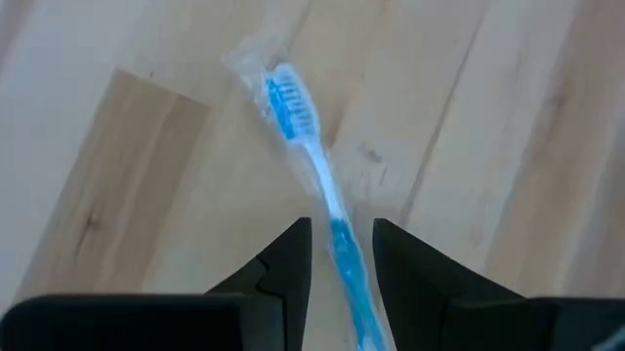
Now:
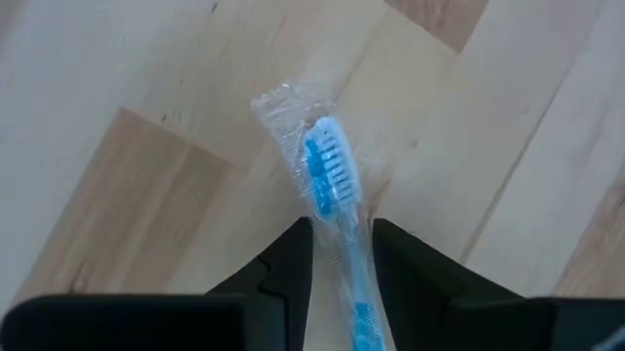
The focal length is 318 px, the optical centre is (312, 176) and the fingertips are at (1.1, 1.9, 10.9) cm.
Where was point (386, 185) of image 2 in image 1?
[341, 114]
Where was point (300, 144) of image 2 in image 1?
[264, 85]
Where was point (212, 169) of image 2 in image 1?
[195, 112]
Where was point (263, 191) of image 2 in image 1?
[237, 125]
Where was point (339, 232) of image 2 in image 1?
[306, 154]
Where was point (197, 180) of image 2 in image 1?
[183, 123]
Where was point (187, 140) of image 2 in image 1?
[172, 91]
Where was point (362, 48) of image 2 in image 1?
[305, 6]
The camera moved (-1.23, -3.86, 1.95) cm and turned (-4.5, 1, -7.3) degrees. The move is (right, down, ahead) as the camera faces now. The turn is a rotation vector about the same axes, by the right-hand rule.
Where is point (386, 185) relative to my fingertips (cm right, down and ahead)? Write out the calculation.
Same point in image 1: (341, 114)
Lens distortion: small
Without the rotation = (341, 114) rotated by (4.5, -1, 7.3) degrees = (345, 92)
Disparity in y = 92 - 185 = -93 px
Pixels from centre = 92 - 176 = -84 px
Depth = (focal length * move down - pixels from centre * move ahead) / disparity = (318 * (-3.86) - (-84) * 1.95) / (-93) = (-1227.48 - (-163.8)) / (-93) = -1063.68 / (-93) = 11.4 cm
Right of the camera = (x - centre x) * depth / focal length = (386 - 312) * 11.4 / 318 = 2.7 cm
Down from the camera = (y - centre y) * depth / focal length = (185 - 176) * 11.4 / 318 = 0.3 cm
From the fingertips = (right, down, depth) - fingertips = (2.7, 0.3, 11.4) - (1.1, 1.9, 10.9) = (1.6, -1.6, 0.5) cm
Between the fingers? maybe
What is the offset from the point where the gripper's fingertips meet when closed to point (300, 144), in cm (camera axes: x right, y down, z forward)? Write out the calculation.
Same point in image 1: (264, 85)
Lens distortion: small
Without the rotation = (264, 85) rotated by (4.5, -1, 7.3) degrees = (271, 51)
Disparity in y = 51 - 144 = -93 px
Pixels from centre = 51 - 176 = -125 px
Depth = (focal length * move down - pixels from centre * move ahead) / disparity = (318 * (-3.86) - (-125) * 1.95) / (-93) = (-1227.48 - (-243.75)) / (-93) = -983.73 / (-93) = 10.6 cm
Right of the camera = (x - centre x) * depth / focal length = (300 - 312) * 10.6 / 318 = -0.4 cm
Down from the camera = (y - centre y) * depth / focal length = (144 - 176) * 10.6 / 318 = -1.1 cm
From the fingertips = (right, down, depth) - fingertips = (-0.4, -1.1, 10.6) - (1.1, 1.9, 10.9) = (-1.5, -3.0, -0.3) cm
Between the fingers? no
